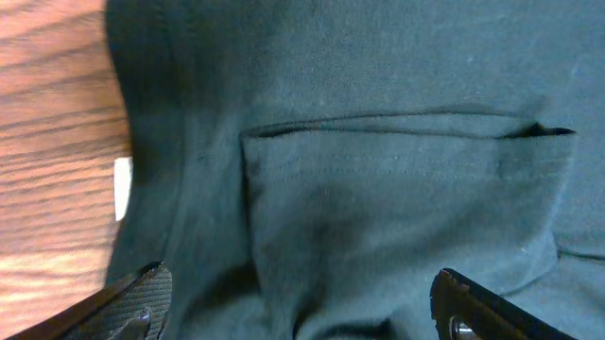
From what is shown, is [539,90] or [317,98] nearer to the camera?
[317,98]

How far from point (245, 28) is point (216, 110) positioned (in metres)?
0.033

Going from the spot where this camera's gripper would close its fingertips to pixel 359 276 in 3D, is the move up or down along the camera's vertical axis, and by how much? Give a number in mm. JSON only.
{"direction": "down", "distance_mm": 21}

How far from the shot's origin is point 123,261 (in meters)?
0.133

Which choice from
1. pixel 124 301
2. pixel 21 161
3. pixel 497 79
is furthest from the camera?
pixel 497 79

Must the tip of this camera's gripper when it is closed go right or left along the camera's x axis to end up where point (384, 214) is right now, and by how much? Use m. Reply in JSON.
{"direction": "right", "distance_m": 0.042}

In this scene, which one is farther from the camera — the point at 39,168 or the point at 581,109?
the point at 581,109

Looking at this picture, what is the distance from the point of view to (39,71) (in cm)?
10.5

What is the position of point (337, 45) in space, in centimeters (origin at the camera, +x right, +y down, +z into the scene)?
(1.4, -5.1, 12.6)

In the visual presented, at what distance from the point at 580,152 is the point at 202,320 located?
22.8 centimetres

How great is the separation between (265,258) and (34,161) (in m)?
0.100

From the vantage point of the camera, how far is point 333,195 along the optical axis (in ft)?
0.483

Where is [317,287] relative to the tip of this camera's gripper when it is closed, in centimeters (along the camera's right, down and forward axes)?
(0.8, 2.6, 6.2)

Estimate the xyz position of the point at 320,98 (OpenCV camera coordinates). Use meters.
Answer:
(0.007, -0.031, 0.132)

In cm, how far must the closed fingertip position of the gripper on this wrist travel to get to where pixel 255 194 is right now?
5.1

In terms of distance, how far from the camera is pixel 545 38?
0.484 ft

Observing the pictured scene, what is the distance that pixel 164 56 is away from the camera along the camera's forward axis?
11.2cm

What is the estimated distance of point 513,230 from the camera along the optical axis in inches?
6.73

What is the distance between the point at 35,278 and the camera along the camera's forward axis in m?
0.128

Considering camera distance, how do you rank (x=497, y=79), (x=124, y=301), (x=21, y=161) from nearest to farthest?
(x=124, y=301) < (x=21, y=161) < (x=497, y=79)

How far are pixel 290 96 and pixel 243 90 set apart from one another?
0.064ft

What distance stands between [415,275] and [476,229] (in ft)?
0.139

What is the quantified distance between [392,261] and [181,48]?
0.457 feet

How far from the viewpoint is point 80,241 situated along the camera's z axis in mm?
127

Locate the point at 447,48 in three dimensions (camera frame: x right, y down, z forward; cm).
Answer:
(6.5, -5.5, 13.7)

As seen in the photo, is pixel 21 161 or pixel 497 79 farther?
pixel 497 79

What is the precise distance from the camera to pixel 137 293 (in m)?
0.077
